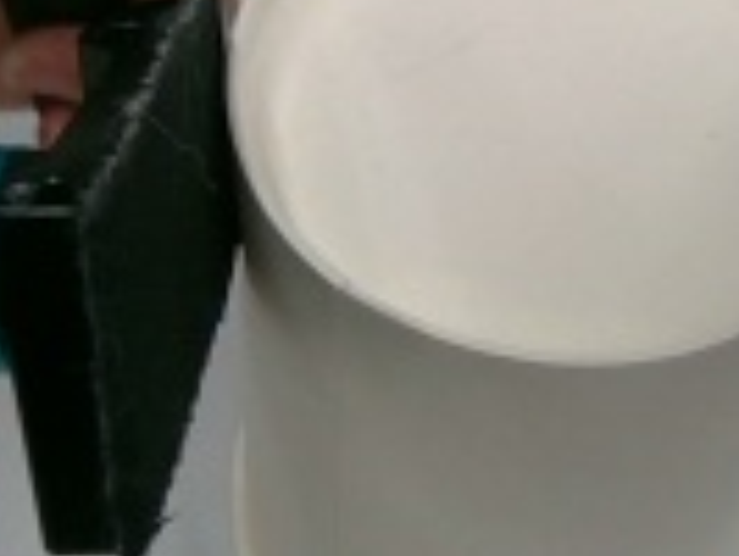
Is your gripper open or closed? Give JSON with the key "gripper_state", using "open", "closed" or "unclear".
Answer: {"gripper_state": "unclear"}
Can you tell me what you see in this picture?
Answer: A large off-white, rounded object with a smooth, pale top fills most of the view, with a black, rough-edged pad or jaw right beside it on the left.
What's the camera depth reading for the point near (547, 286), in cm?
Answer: 8.5 cm
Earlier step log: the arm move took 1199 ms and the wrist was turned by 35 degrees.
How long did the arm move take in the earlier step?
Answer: 1199 ms
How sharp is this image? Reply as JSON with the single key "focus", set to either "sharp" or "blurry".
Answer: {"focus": "blurry"}
